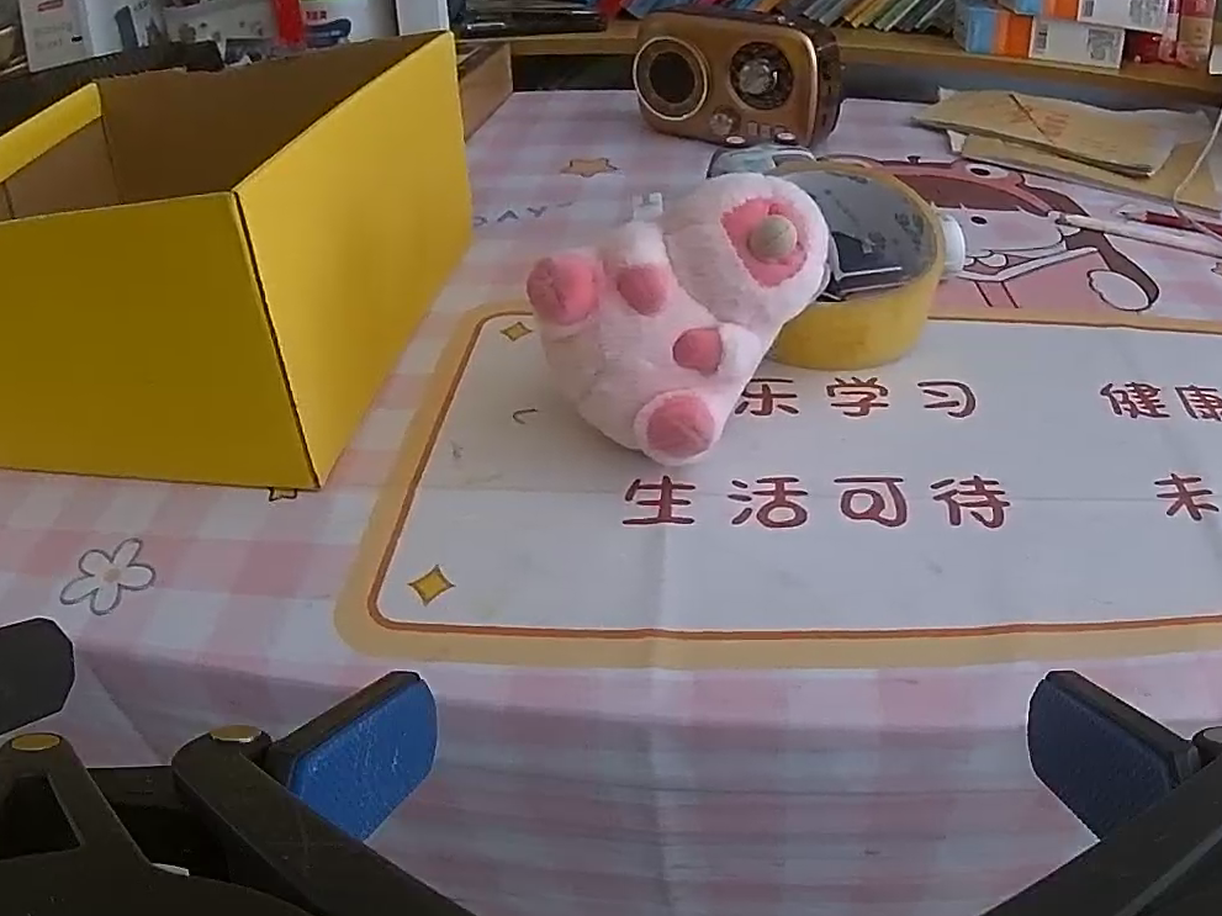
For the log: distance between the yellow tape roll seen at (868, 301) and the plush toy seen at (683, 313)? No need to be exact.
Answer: Approximately 4 in.
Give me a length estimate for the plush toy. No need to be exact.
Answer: Approximately 4 in.
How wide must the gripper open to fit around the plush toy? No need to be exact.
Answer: Approximately 3 in.
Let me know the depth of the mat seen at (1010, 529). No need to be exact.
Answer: Approximately 12 in.
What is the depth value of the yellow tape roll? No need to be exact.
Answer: Approximately 14 in.
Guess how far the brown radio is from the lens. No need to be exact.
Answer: Approximately 22 in.
